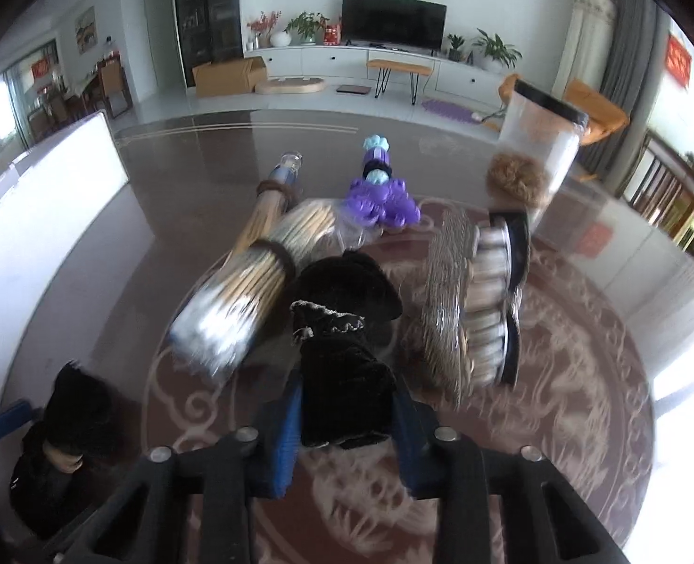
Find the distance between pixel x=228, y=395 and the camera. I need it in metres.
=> Pixel x=228, y=395 sits about 0.129 metres away.
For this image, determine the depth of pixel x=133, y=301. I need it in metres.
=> 0.161 metres or so.
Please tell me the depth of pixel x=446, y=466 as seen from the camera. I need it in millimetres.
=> It's 63 millimetres away.
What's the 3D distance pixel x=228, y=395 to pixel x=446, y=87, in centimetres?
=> My estimate is 273.4 centimetres.
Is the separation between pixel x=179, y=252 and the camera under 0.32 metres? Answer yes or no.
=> yes
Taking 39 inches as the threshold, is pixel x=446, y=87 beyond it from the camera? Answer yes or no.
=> yes
